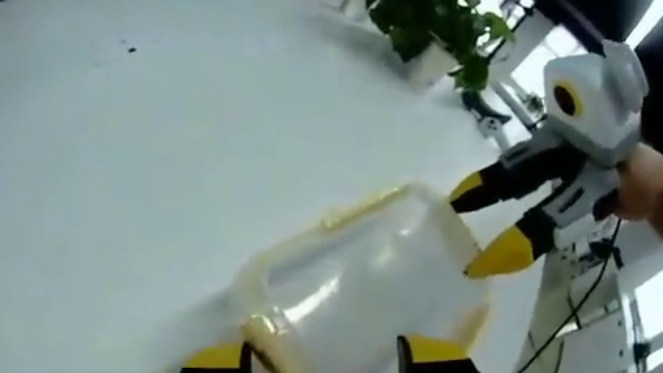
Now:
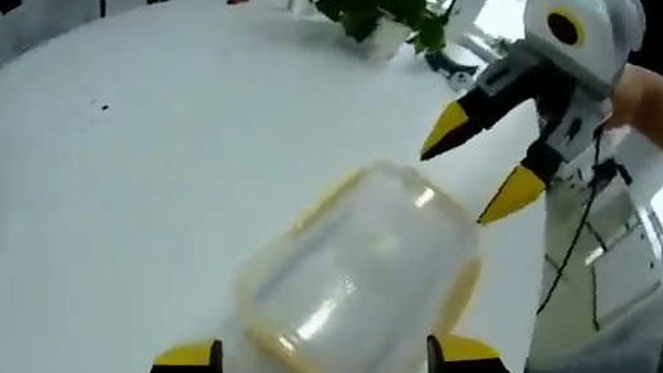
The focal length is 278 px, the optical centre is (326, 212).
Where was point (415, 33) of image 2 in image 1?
[459, 67]
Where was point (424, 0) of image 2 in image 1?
[476, 37]
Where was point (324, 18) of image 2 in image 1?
[374, 29]
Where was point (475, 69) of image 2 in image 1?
[506, 120]
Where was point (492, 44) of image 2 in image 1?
[524, 100]
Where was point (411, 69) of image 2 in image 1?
[447, 102]
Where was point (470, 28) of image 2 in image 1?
[506, 77]
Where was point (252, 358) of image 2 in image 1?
hidden
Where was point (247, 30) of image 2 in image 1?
[298, 20]
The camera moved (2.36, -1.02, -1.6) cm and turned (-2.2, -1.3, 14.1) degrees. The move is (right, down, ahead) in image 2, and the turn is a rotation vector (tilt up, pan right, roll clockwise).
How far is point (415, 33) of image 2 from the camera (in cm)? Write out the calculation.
In image 1: (459, 67)
Lens distortion: too large to triangulate
Depth by eye ≈ 52.7 cm
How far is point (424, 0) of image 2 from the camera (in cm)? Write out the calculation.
In image 1: (476, 37)
Lens distortion: too large to triangulate
Depth by eye ≈ 44.8 cm
